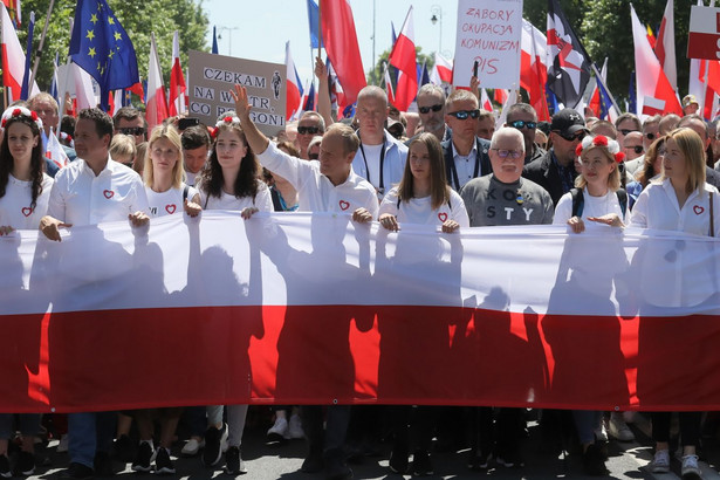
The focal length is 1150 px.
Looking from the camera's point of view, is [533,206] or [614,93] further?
[614,93]

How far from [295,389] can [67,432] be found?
174 centimetres

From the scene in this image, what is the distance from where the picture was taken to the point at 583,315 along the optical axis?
6668 mm

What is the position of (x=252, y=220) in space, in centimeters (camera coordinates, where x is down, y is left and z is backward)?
(-11, 63, -678)

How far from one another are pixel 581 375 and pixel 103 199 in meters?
2.96

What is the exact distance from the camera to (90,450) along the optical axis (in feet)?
21.4

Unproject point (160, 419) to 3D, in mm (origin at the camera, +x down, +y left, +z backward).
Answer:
(1065, 1180, -6820)

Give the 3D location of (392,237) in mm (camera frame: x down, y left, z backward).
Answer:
(-17, -192, -6750)

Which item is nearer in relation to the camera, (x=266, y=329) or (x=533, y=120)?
(x=266, y=329)

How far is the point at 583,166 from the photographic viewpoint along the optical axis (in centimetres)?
698

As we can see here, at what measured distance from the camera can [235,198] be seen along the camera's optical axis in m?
6.93

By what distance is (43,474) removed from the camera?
21.9 ft

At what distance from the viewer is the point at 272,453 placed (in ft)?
24.0

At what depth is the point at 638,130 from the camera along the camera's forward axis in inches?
425

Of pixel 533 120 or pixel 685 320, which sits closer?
pixel 685 320

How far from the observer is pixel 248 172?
22.8 feet

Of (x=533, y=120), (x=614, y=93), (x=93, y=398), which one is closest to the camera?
(x=93, y=398)

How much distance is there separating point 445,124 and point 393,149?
93cm

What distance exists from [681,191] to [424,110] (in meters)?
2.59

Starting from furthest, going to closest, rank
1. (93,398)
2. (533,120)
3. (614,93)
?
(614,93), (533,120), (93,398)

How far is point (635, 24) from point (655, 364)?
28.3 feet

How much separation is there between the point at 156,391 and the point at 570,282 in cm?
248

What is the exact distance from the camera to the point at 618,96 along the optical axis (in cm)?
4462
